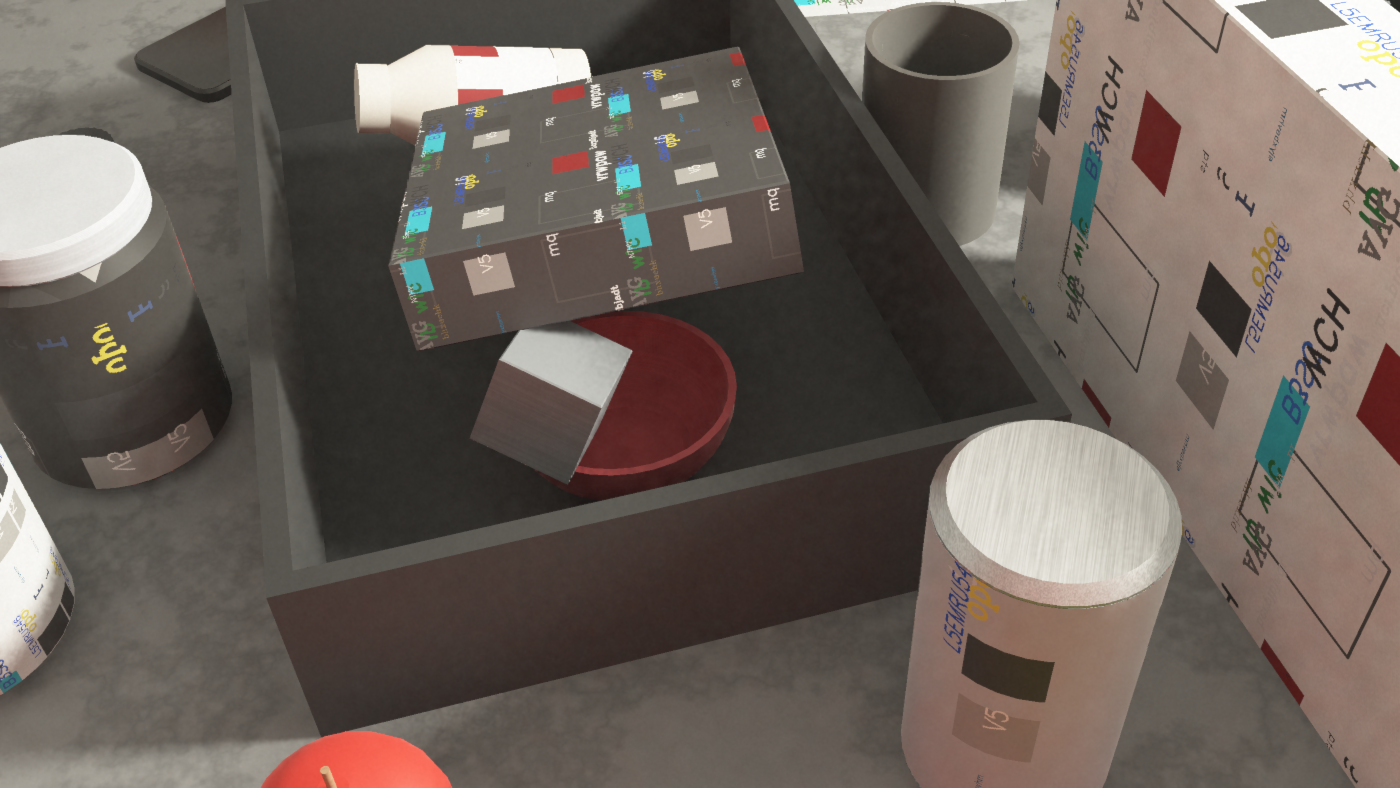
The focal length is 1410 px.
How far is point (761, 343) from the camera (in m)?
0.600
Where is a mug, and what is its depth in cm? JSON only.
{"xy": [945, 110], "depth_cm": 59.5}
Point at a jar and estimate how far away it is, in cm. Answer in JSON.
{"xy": [100, 319], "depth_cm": 49.6}
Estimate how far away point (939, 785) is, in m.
0.432
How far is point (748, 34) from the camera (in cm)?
72.6
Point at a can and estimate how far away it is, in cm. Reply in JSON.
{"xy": [1034, 606], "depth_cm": 35.6}
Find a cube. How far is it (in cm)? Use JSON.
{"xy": [550, 396], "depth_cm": 47.3}
